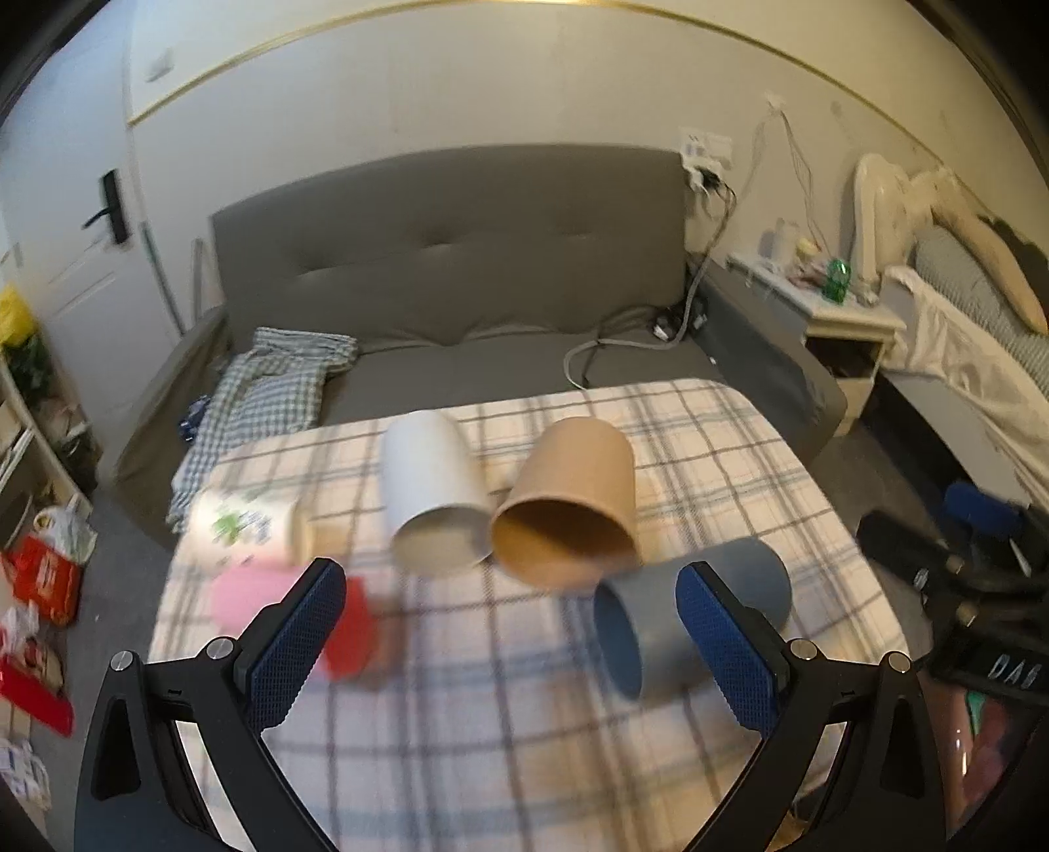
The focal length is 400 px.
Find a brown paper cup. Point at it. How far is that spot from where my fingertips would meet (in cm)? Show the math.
Where the fingertips would meet: pixel (509, 554), depth ≈ 13.1 cm
Brown paper cup: pixel (566, 525), depth ≈ 27.7 cm
Ahead = object depth - fingertip depth = 27.7 - 13.1 = 14.6 cm
Right of the fingertips ≈ 3.9 cm
Down from the fingertips ≈ 1.8 cm
Straight-line distance = sqrt(ahead^2 + right^2 + down^2) = sqrt(14.6^2 + 3.9^2 + 1.8^2) = 15.2 cm
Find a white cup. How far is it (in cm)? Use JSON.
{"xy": [438, 504], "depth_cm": 21.9}
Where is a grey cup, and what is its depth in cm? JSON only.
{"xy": [650, 652], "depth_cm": 15.4}
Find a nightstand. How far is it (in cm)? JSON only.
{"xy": [846, 350], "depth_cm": 95.5}
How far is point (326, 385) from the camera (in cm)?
79.7
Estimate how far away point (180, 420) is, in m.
0.663
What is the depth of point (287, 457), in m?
0.351
